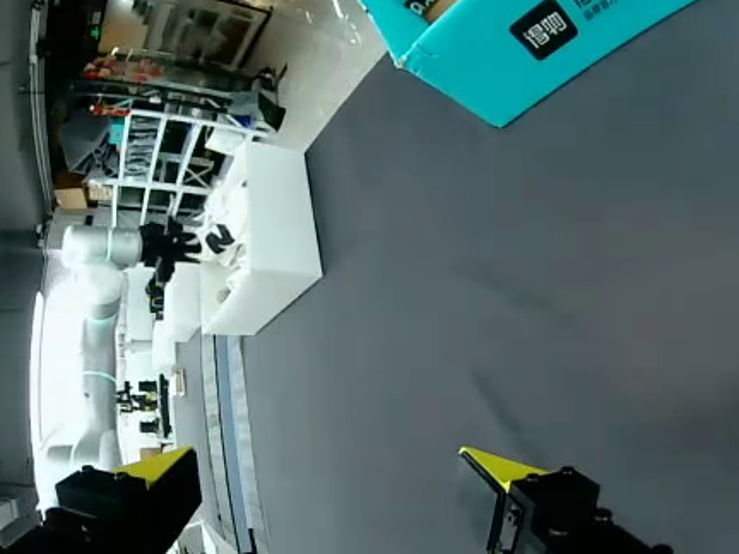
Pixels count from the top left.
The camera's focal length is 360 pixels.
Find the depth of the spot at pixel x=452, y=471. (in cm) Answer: About 37 centimeters.
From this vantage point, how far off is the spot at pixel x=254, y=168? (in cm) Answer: About 65 centimeters.
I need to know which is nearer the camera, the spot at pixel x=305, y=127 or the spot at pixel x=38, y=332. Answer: The spot at pixel x=305, y=127.
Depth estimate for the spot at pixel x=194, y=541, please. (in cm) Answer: About 301 centimeters.
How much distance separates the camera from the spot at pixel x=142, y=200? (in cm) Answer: About 429 centimeters.
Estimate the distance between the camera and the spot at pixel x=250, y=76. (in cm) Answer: About 324 centimeters.
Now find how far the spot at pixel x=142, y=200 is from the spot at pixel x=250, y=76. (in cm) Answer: About 245 centimeters.
